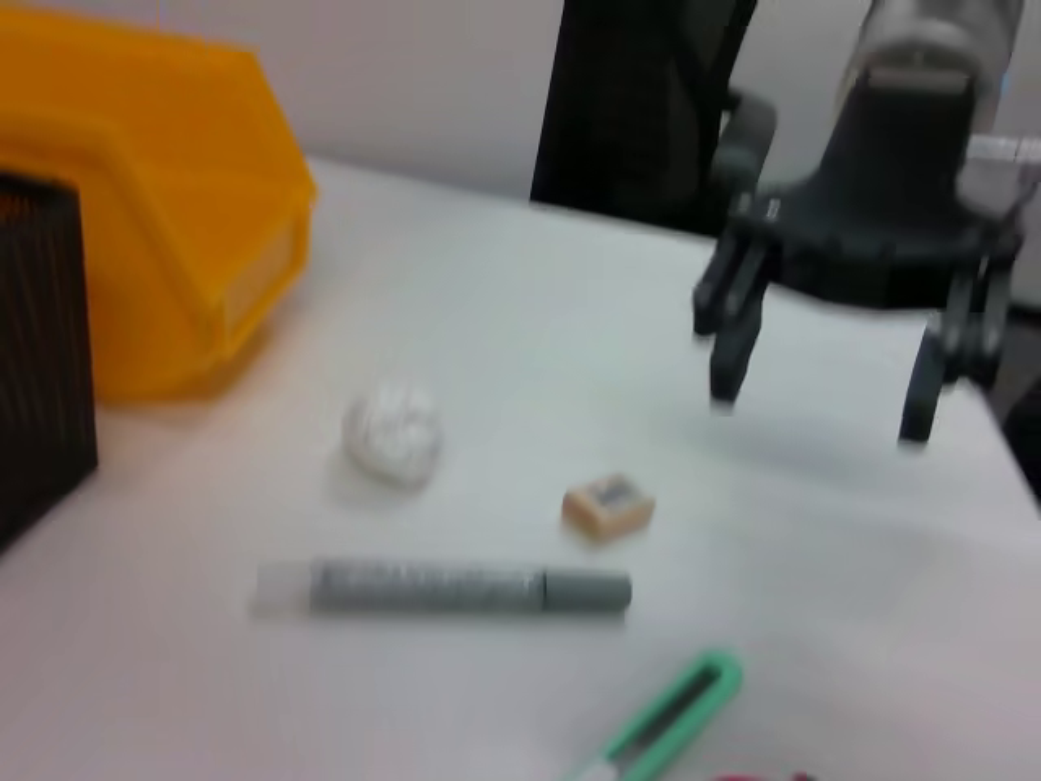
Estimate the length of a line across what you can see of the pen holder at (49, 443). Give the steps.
True size ≈ 11.3 cm
Edge pixels: (48, 183), (48, 508)
Apparent size = 508 - 183 = 325 px
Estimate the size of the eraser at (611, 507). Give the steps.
True size ≈ 3.4 cm
Edge pixels: (568, 522), (647, 495)
Apparent size = sqrt((647 - 568)^2 + (522 - 495)^2) = 83 px
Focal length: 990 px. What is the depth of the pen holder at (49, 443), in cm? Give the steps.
Depth = focal length * true size / apparent size = 990 * 11.3 / 325 = 34.4 cm
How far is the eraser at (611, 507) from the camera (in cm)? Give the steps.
Depth = focal length * true size / apparent size = 990 * 3.4 / 83 = 40.6 cm
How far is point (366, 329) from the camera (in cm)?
50.7
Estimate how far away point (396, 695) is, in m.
0.307
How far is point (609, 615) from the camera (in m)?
0.353
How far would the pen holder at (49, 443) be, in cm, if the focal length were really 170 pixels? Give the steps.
Depth = focal length * true size / apparent size = 170 * 11.3 / 325 = 5.9 cm
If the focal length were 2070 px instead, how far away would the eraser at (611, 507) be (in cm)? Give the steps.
Depth = focal length * true size / apparent size = 2070 * 3.4 / 83 = 84.8 cm
